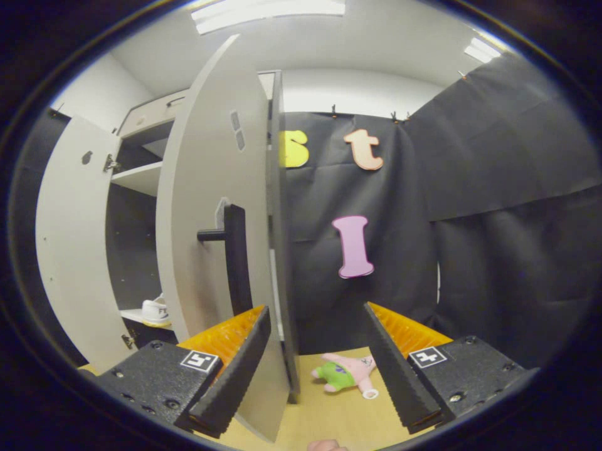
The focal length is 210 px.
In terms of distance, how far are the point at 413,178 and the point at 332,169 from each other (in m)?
0.46

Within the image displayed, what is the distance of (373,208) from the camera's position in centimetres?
94.5

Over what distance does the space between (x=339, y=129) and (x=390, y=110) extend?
0.47 metres

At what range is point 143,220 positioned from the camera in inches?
22.17

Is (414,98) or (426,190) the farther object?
(414,98)

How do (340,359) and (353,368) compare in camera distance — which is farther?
(340,359)

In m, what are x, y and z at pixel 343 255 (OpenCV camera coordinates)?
(0.200, 0.160, 0.923)

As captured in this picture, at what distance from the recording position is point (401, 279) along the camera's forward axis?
0.90m

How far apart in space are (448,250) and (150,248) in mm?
1341

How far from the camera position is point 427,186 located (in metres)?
0.92

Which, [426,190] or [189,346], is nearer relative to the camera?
[189,346]

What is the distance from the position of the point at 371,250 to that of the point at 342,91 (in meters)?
1.22

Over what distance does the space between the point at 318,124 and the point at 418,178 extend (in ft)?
2.18

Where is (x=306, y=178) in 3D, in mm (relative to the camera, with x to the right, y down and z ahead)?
(26, -266, 982)

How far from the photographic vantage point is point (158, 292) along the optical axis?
587 millimetres

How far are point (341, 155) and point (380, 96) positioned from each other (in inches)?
28.95

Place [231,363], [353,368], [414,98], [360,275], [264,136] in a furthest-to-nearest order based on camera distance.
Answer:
1. [414,98]
2. [360,275]
3. [353,368]
4. [264,136]
5. [231,363]

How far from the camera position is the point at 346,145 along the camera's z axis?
3.299 ft

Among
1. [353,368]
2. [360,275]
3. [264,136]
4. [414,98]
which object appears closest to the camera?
[264,136]

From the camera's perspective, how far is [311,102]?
1048mm

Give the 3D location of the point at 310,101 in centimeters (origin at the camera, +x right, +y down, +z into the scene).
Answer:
(5.5, -89.9, 105.0)

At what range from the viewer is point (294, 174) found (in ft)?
3.22

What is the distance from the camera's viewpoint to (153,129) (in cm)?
42.2
